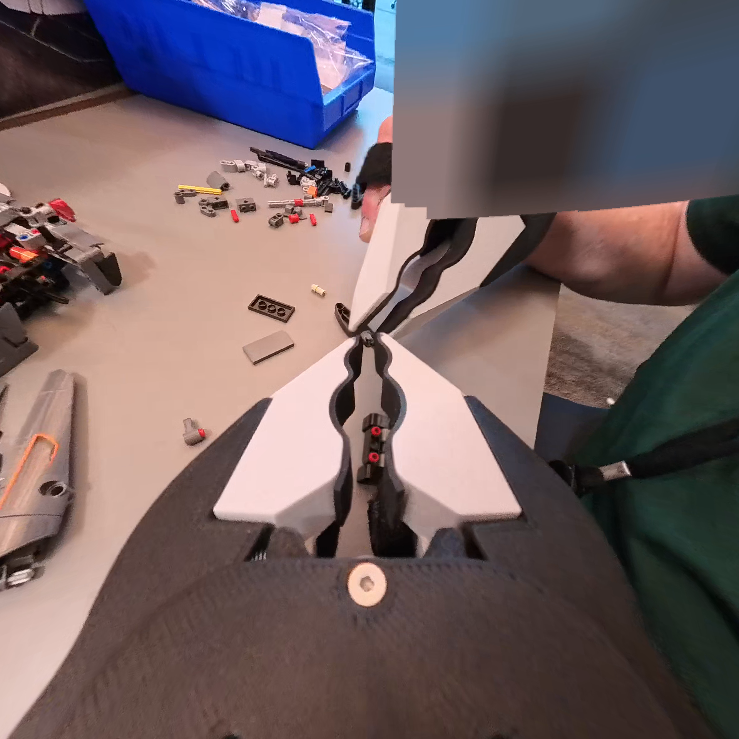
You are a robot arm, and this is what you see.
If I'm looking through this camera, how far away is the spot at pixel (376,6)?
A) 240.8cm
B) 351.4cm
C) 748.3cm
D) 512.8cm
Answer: B) 351.4cm
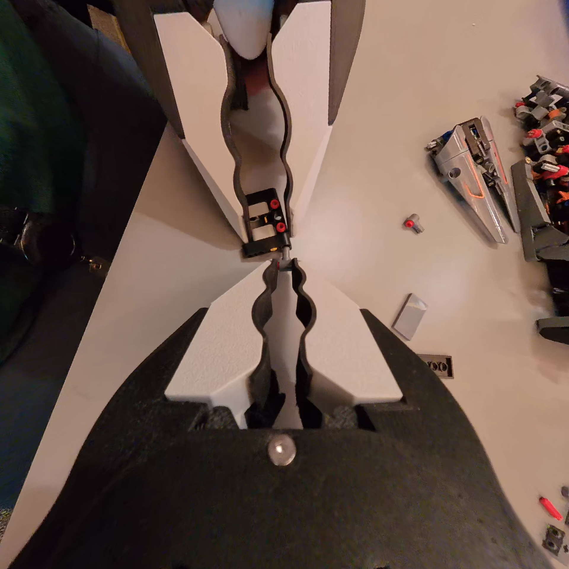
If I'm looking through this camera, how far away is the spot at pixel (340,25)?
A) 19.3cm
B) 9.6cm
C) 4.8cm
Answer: B) 9.6cm
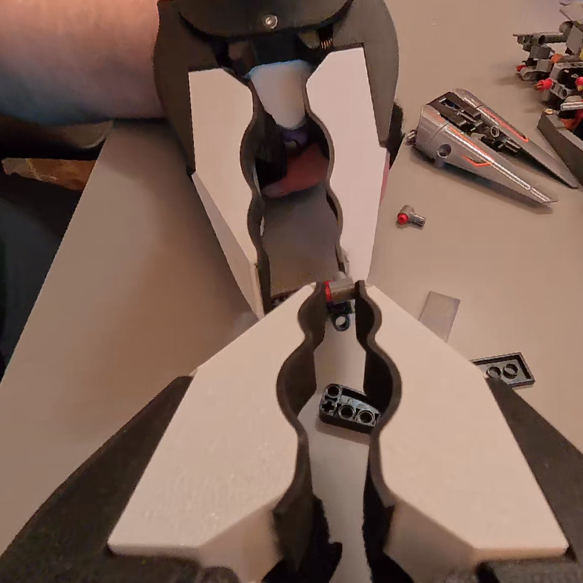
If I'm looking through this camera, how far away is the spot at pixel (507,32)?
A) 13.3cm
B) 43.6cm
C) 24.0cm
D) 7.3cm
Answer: B) 43.6cm
